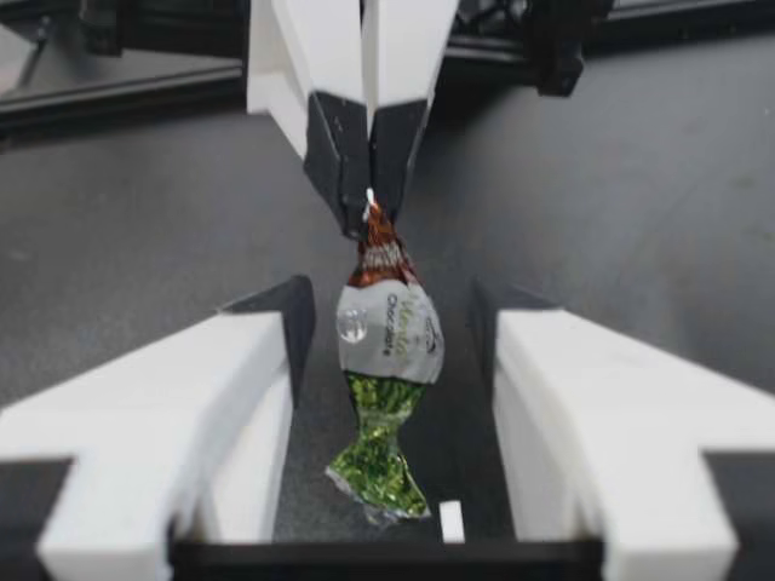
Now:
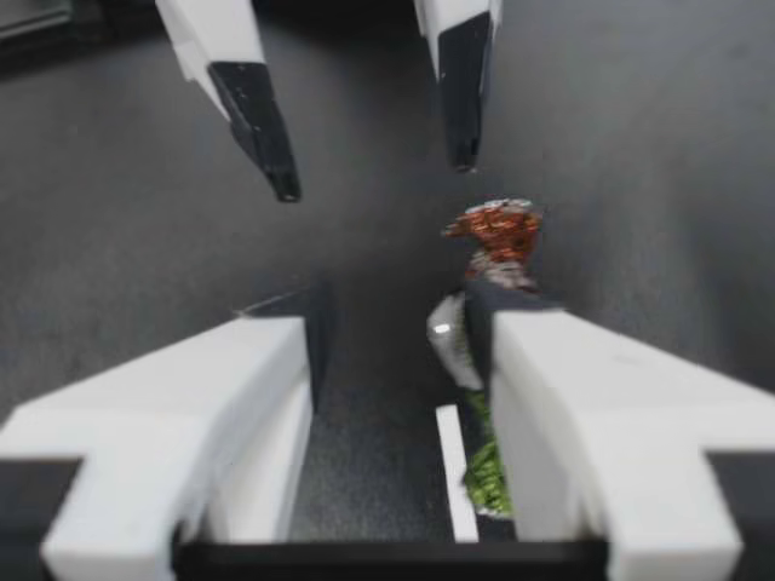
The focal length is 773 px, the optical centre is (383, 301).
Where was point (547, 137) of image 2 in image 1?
[560, 242]
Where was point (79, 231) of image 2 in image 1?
[95, 296]
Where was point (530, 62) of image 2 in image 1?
[546, 168]
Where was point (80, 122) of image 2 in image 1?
[104, 189]
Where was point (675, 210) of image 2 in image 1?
[680, 322]
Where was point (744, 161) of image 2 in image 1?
[747, 280]
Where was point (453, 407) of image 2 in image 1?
[458, 502]
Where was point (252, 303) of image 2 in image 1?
hidden
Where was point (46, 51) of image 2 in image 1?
[76, 117]
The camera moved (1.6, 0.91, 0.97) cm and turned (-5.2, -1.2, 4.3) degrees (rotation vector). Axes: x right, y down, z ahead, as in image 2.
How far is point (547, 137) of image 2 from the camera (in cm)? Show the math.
Same point in image 1: (560, 242)
Lens distortion: small
Without the rotation = (560, 242) rotated by (5.2, 1.2, -4.3) degrees = (572, 156)
Parallax in x = 572 - 547 = 25 px
Pixels from centre = 572 - 383 = 189 px
Depth = (focal length × move right - pixels from centre × move ahead) / parallax = (773 × 1.6 - 189 × 0.97) / 25 = (1236.8 - 183.33) / 25 = 1053.47 / 25 = 42.1 cm
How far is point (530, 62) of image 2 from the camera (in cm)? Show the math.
Same point in image 1: (546, 168)
Lens distortion: small
Without the rotation = (546, 168) rotated by (5.2, 1.2, -4.3) degrees = (553, 81)
Parallax in x = 553 - 530 = 23 px
Pixels from centre = 553 - 383 = 170 px
Depth = (focal length × move right - pixels from centre × move ahead) / parallax = (773 × 1.6 - 170 × 0.97) / 23 = (1236.8 - 164.9) / 23 = 1071.9 / 23 = 46.6 cm
